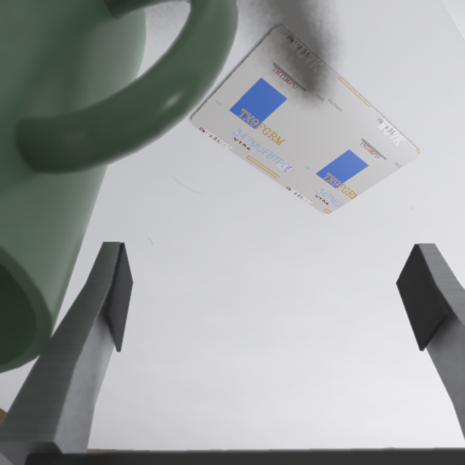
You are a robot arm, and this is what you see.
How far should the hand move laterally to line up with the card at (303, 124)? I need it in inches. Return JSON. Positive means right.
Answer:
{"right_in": 0.7}
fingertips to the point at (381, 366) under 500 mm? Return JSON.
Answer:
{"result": true}
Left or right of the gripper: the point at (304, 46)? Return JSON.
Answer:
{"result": "right"}
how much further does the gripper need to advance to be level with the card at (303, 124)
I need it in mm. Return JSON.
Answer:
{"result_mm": 61}
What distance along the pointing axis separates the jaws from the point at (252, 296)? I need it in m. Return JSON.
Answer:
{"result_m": 0.074}
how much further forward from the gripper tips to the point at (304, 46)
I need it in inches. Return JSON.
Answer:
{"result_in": 2.3}
